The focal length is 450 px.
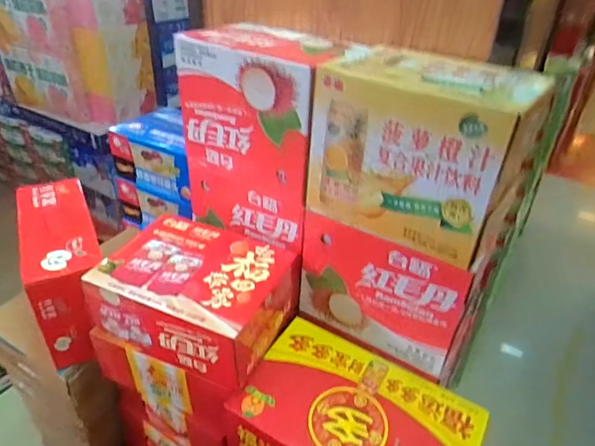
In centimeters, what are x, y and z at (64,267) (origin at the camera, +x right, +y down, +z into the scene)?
(-38.4, 7.3, 73.8)

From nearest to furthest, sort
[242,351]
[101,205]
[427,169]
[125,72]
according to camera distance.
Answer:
[427,169] → [242,351] → [125,72] → [101,205]

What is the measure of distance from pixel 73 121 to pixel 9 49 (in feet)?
1.49

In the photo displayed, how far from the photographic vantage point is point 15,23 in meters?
2.11

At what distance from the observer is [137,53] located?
2.16 meters

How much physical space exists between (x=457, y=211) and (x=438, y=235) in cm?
4.4

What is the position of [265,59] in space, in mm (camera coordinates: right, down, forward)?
(-43, -225, 615)

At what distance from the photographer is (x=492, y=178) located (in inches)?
19.68

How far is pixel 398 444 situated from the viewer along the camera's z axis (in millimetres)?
612

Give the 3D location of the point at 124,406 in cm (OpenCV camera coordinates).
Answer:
(-34.4, 36.4, 89.0)

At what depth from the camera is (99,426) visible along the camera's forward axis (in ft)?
2.98

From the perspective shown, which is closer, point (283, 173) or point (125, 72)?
point (283, 173)

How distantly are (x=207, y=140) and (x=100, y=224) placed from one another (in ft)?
6.67

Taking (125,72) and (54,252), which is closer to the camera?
(54,252)

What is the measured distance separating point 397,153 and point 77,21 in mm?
2017

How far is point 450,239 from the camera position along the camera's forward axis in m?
0.57

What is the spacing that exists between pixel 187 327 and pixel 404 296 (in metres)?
0.32

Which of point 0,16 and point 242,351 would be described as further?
point 0,16

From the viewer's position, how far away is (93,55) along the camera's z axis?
205.0 cm

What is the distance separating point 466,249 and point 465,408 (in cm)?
26.6

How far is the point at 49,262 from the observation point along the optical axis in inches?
29.10

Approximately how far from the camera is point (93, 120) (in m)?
2.21

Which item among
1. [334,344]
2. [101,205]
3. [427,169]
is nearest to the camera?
[427,169]
